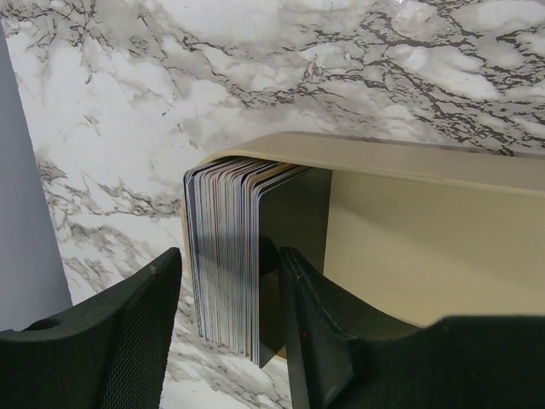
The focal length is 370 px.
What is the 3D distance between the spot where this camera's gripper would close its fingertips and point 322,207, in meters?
0.052

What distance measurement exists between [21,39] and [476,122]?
0.294 m

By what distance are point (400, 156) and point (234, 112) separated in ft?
0.288

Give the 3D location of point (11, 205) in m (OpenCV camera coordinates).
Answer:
(-0.246, 0.001, 0.330)

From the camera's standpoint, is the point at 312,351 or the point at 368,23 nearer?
the point at 312,351

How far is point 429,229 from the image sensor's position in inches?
6.43

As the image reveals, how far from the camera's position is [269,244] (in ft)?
0.468

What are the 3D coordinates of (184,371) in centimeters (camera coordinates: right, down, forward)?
(-7.5, 14.1, 30.6)

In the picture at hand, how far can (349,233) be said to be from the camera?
0.591 feet

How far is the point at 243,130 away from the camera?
192mm

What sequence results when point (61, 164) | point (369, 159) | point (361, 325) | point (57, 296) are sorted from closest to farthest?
point (361, 325)
point (369, 159)
point (61, 164)
point (57, 296)

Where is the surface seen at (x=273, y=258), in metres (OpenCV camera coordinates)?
(0.000, 0.022, 0.147)

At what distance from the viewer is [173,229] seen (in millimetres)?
247

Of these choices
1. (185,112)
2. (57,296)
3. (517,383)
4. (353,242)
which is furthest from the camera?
(57,296)

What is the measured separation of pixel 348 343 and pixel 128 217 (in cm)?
24.2

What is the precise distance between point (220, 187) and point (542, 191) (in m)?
0.103

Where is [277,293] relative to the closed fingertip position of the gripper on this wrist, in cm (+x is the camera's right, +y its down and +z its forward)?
(1.9, 1.7, 0.6)

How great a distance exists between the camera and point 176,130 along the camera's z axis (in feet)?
0.703

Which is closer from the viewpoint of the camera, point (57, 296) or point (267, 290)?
point (267, 290)

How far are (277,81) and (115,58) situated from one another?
11.1 cm

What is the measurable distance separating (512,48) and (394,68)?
0.125 ft

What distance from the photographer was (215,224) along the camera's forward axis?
14.1 centimetres

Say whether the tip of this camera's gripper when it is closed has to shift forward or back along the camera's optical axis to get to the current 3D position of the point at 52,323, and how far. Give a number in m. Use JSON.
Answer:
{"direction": "back", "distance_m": 0.077}

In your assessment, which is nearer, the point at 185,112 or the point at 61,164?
the point at 185,112

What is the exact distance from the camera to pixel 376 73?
153mm

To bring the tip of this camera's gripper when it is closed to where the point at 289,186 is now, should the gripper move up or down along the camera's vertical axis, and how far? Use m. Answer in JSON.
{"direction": "up", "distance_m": 0.027}

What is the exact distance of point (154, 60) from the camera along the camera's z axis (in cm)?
20.4
